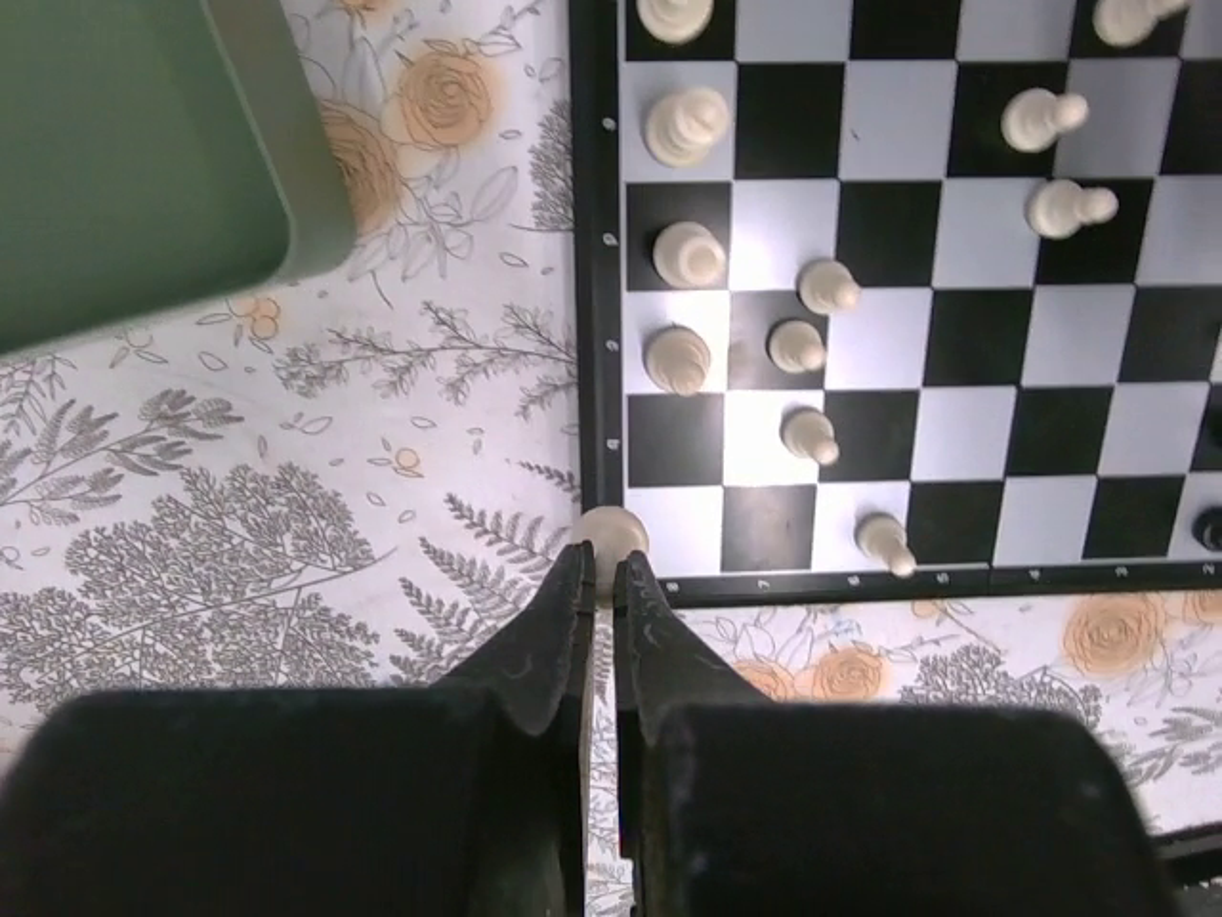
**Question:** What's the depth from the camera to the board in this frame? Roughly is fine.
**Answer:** From the lens, the board is about 24 cm away.

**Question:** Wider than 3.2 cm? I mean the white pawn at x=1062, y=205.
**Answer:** No

